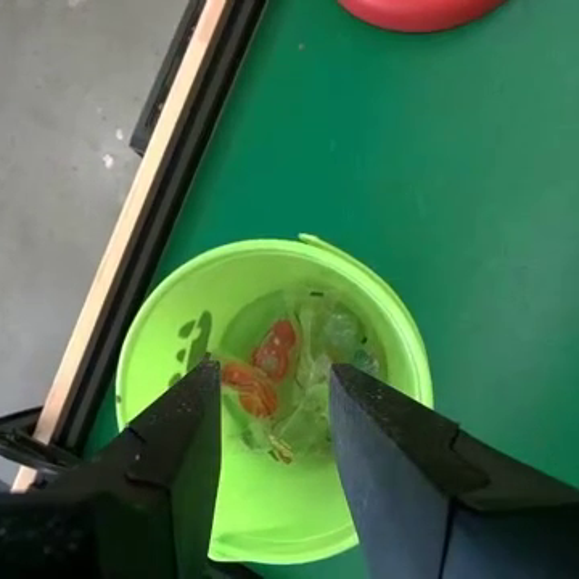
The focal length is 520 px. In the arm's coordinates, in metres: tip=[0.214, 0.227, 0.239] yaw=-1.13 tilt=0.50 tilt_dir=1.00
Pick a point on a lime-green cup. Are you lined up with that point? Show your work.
Lime-green cup: at (272, 401)
Spot straight below the gripper: (350, 350)
Error right in the image: about -0.049 m
Error up in the image: about -0.032 m
Image right, in the arm's axes = (cos(yaw), sin(yaw)) = (cos(-1.13), sin(-1.13)) = (0.427, -0.904)
Image up, in the arm's axes = (-sin(yaw), cos(yaw)) = (0.904, 0.427)
Move = error right * image right + error up * image up = -0.049 * (0.427, -0.904) + (-0.032) * (0.904, 0.427) = (-0.050, 0.031) m
Goal = tip + move = (0.214, 0.227) + (-0.050, 0.031) = (0.164, 0.258) m
Length of the move = sqrt((-0.050)^2 + 0.031^2) = 0.059 m
Lined up (within 0.02 m)? 0.059 >= 0.02, so no
